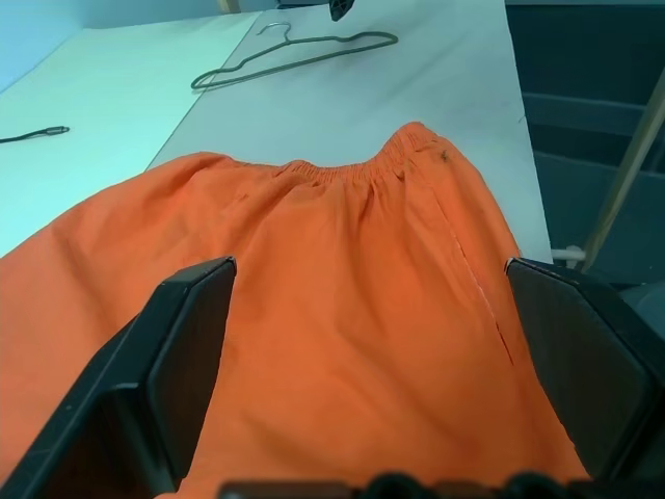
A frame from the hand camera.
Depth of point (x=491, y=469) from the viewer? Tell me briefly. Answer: Measured from the camera, point (x=491, y=469) is 17.7cm away.
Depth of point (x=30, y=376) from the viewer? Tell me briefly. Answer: Measured from the camera, point (x=30, y=376) is 25.9cm away.
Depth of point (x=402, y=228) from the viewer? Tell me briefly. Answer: Measured from the camera, point (x=402, y=228) is 27.1cm away.
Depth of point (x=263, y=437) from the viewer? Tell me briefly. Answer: Measured from the camera, point (x=263, y=437) is 20.1cm away.
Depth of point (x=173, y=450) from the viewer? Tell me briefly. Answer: Measured from the camera, point (x=173, y=450) is 6.8cm away.
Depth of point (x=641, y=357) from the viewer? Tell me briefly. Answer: Measured from the camera, point (x=641, y=357) is 6.2cm away.
